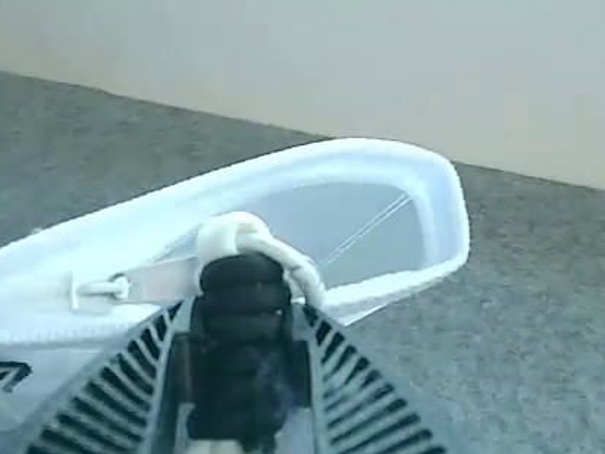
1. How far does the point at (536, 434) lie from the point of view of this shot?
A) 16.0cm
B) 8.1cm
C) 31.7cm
C
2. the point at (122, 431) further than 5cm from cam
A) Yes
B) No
A
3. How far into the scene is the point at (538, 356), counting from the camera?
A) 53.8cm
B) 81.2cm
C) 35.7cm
C
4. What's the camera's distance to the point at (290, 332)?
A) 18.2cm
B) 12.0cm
B
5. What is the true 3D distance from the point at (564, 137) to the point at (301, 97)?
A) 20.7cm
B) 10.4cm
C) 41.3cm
A
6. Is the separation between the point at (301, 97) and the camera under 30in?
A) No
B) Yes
B
